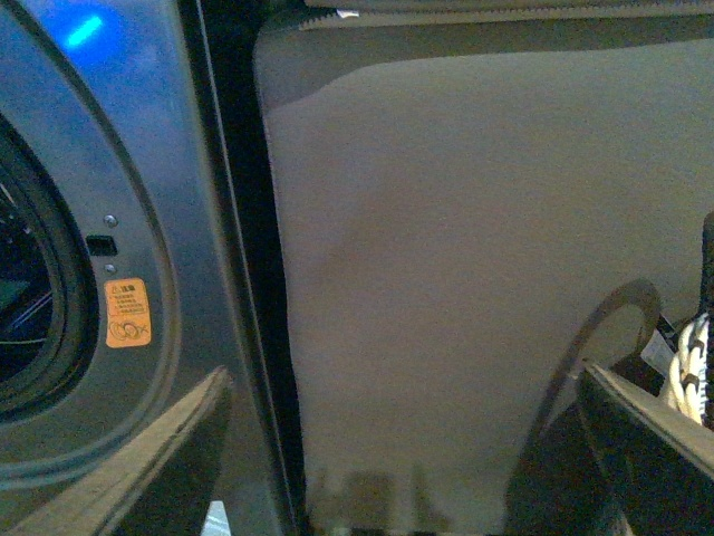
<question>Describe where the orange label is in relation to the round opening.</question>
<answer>The orange label is on the grey surface just to the right of the round opening.</answer>
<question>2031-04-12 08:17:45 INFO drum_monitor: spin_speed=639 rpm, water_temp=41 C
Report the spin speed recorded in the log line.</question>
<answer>639 rpm</answer>
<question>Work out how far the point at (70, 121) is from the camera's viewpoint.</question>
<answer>The photo places the point at (70, 121) at a depth of 254 mm.</answer>
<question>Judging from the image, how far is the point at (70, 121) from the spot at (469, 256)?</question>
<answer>The vector from the point at (70, 121) to the spot at (469, 256) has a length of 256 mm.</answer>
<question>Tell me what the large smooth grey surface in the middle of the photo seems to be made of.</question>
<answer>It seems to be made of metal.</answer>
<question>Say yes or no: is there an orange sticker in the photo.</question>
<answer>Yes, there is an orange sticker on the left side.</answer>
